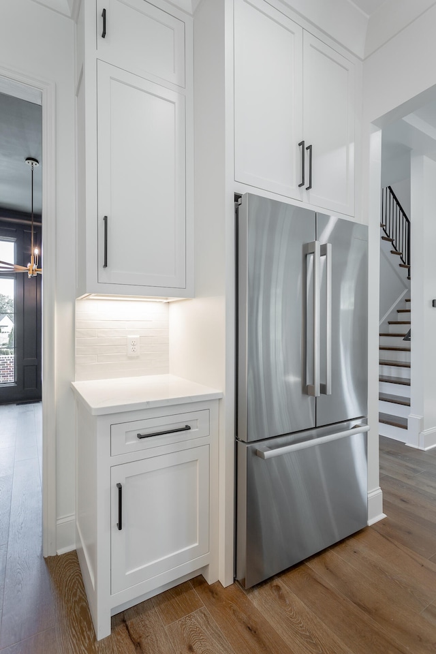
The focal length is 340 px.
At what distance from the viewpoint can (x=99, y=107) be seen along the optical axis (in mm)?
1564

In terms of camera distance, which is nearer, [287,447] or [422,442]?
[287,447]

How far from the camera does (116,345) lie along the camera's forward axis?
198 cm

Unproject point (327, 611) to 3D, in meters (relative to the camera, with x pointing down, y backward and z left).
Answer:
(1.19, -1.43, -0.46)

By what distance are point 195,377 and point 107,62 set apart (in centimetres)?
155

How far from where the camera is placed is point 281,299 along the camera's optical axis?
5.24 ft

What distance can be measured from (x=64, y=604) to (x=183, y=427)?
0.90 meters

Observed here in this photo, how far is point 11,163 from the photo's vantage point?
12.9 ft

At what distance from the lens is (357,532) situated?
6.57 feet

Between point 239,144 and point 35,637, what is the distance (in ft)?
7.21

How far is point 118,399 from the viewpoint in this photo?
142cm

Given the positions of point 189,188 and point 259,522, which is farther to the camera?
point 189,188

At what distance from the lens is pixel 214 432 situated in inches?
62.4

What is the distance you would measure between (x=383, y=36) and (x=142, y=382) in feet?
7.95

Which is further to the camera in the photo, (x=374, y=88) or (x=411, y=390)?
(x=411, y=390)

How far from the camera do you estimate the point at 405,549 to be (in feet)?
6.04

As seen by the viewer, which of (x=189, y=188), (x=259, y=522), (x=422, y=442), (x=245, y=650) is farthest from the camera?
(x=422, y=442)

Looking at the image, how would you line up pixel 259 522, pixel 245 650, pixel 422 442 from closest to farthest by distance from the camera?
pixel 245 650 → pixel 259 522 → pixel 422 442

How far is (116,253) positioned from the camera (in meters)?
1.61

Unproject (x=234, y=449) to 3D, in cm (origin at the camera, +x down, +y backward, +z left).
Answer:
(57, -158, -8)

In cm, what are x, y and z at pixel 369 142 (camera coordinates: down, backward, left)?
(-112, -208, -92)

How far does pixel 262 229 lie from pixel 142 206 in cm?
60

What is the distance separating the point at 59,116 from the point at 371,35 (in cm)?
188
